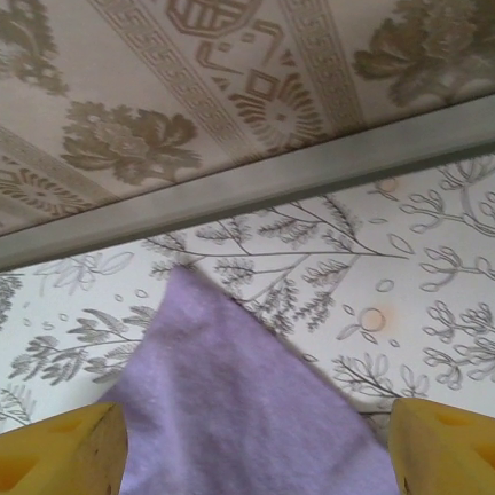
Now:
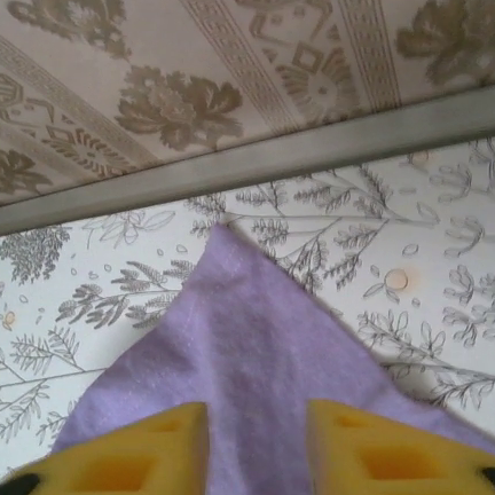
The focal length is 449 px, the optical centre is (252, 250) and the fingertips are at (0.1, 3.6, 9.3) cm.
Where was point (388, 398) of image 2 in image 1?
[370, 452]
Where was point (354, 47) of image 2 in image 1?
[310, 71]
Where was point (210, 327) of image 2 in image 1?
[173, 381]
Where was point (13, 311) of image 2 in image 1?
out of view
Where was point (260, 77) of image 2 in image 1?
[213, 106]
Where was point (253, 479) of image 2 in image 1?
out of view
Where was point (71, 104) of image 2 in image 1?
[11, 145]
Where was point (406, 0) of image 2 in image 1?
[361, 22]
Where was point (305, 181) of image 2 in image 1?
[268, 215]
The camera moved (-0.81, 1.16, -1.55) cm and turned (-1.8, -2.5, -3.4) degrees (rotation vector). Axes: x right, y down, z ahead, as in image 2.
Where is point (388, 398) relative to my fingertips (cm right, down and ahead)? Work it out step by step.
In image 1: (370, 452)
Lens distortion: small
Corrected for the turn = (370, 452) rotated by (1.8, 2.5, 3.4) degrees = (378, 445)
Parallax in y = 445 - 398 = 47 px
Pixels from centre = 445 - 250 = 195 px
Depth = (focal length * move down - pixels from centre * move ahead) / parallax = (449 * 1.16 - 195 * (-1.55)) / 47 = (520.84 - (-302.25)) / 47 = 823.09 / 47 = 17.5 cm
Right of the camera = (x - centre x) * depth / focal length = (388 - 252) * 17.5 / 449 = 5.3 cm
Down from the camera = (y - centre y) * depth / focal length = (398 - 250) * 17.5 / 449 = 5.8 cm
From the fingertips = (right, down, depth) - fingertips = (5.3, 5.8, 17.5) - (0.1, 3.6, 9.3) = (5.2, 2.2, 8.2) cm
Would the fingertips close on that exact spot? no
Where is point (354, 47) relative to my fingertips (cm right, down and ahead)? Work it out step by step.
In image 1: (310, 71)
Lens distortion: small
Corrected for the turn = (310, 71) rotated by (1.8, 2.5, 3.4) degrees = (342, 58)
Parallax in x = 342 - 354 = -12 px
Pixels from centre = 342 - 252 = 90 px
Depth = (focal length * move right - pixels from centre * move ahead) / parallax = (449 * (-0.81) - 90 * (-1.55)) / (-12) = (-363.69 - (-139.5)) / (-12) = -224.19 / (-12) = 18.7 cm
Right of the camera = (x - centre x) * depth / focal length = (354 - 252) * 18.7 / 449 = 4.2 cm
Down from the camera = (y - centre y) * depth / focal length = (47 - 250) * 18.7 / 449 = -8.5 cm
From the fingertips = (right, down, depth) - fingertips = (4.2, -8.5, 18.7) - (0.1, 3.6, 9.3) = (4.1, -12.1, 9.4) cm
Would the fingertips close on that exact spot? no
